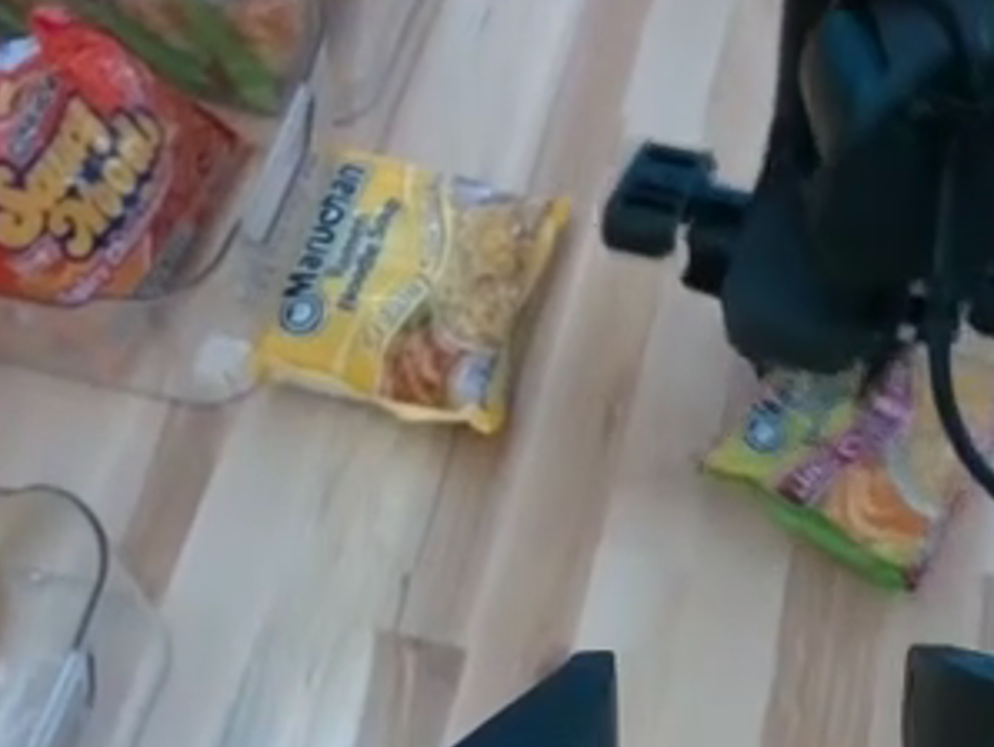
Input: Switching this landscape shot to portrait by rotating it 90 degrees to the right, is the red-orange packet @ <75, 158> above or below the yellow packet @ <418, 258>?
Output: Above.
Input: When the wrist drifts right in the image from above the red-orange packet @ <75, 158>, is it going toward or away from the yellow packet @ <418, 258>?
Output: Toward.
